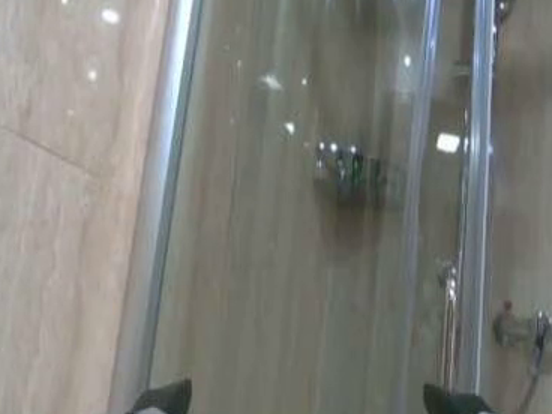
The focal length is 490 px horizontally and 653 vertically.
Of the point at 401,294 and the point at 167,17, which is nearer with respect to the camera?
the point at 401,294

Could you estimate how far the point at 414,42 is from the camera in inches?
24.85

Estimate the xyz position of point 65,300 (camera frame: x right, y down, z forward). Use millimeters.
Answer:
(-244, 81, 567)

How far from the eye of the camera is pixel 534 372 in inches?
42.78

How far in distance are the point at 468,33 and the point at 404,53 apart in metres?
0.080

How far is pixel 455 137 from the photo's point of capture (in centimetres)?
59.1

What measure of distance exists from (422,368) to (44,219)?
436 millimetres

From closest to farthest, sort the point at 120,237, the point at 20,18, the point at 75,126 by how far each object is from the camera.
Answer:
the point at 20,18
the point at 75,126
the point at 120,237

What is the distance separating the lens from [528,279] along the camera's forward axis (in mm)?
1085

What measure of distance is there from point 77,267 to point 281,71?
33.3cm

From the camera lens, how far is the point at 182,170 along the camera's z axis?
2.286ft

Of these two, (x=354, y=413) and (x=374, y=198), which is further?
(x=374, y=198)

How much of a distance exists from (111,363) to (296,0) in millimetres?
454

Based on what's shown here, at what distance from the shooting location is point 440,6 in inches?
24.72

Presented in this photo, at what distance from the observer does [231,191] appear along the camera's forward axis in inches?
26.47

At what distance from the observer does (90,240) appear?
602 millimetres

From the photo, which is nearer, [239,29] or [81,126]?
[81,126]

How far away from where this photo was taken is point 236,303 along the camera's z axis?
0.629 metres

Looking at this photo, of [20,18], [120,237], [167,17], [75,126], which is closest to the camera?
[20,18]

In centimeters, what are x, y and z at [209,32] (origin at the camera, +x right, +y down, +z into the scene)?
(-10.0, -19.7, 74.9)

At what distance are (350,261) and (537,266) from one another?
26.38 inches

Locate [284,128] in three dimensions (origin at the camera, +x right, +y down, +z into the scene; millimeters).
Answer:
(11, -80, 670)

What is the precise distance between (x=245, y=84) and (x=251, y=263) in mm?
200
